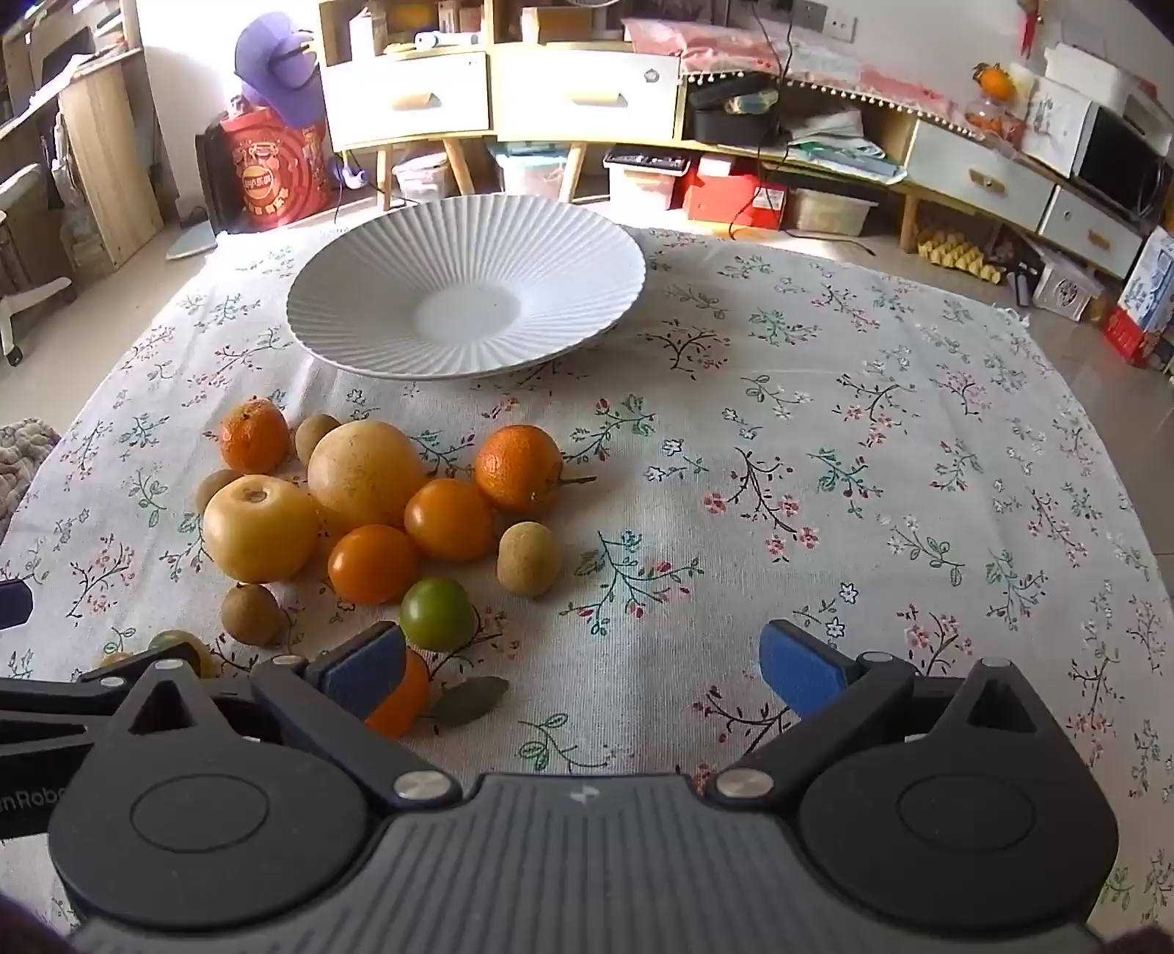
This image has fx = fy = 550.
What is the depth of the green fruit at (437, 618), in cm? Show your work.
Actual size ≈ 2.7 cm
Edges: (419, 581), (453, 649)
Size in the image = √((453 - 419)² + (649 - 581)²) = 76 px
Depth = focal length × actual size / size in the image = 550 × 2.7 / 76 = 19.5 cm
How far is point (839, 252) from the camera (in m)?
1.060
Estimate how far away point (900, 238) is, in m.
1.105
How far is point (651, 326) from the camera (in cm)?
30.5
